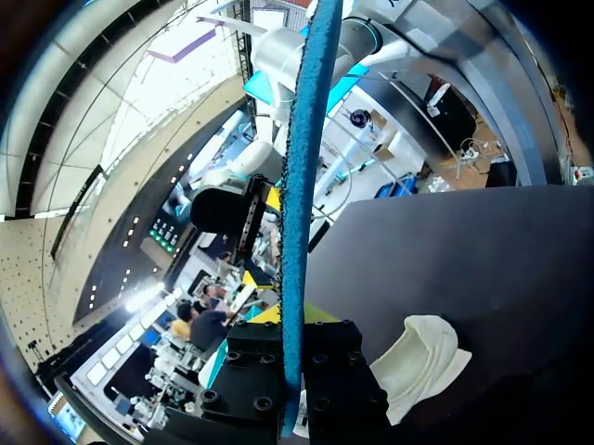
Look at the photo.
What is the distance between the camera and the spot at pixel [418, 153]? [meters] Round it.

I'd say 1.63 m.

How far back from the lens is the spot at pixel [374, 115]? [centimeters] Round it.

That's 243 cm.

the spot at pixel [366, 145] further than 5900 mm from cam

No

